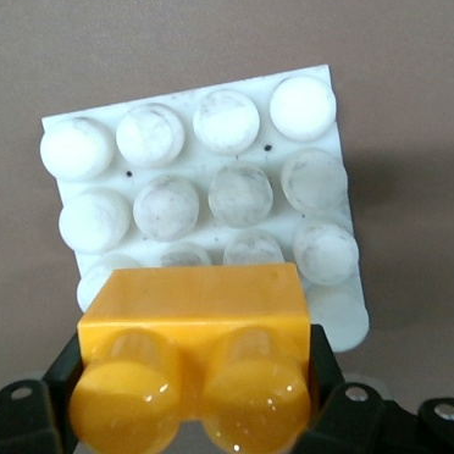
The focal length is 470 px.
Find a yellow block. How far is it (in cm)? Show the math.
Location: (183, 343)
Endpoints: (83, 358), (308, 358)
Span in pixels = 308 - 83 = 225 px
Physical span ≈ 6.0 cm
Distance from the camera = focal length · physical span / span in pixels = 470 · 6.0 / 225 = 12.5 cm
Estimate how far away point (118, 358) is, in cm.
11.2
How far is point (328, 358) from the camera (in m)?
0.132
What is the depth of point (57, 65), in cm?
20.9
